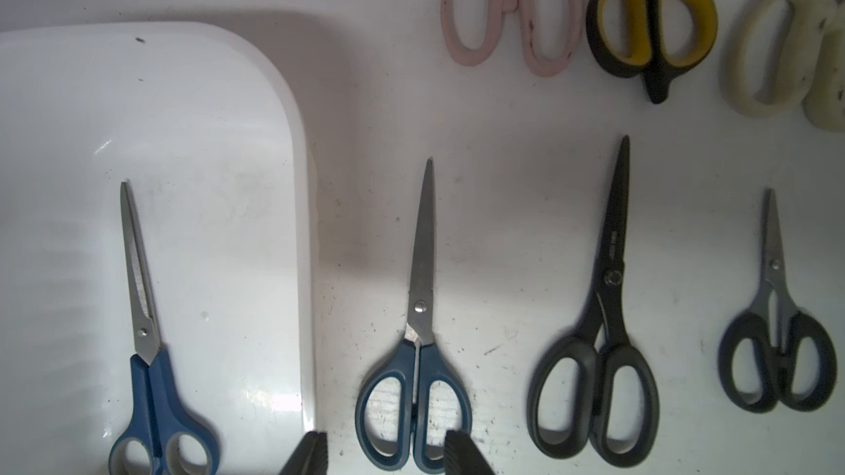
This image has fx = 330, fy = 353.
To grasp the large black scissors at (600,365), the jaws have to slide right.
To grasp the blue-handled scissors at (162,422), the jaws have to slide left.
To be level with the blue-handled scissors at (162,422), the gripper must still advance 7 centimeters.
From the viewpoint of this photo, the large black scissors at (600,365) are 19 centimeters away.
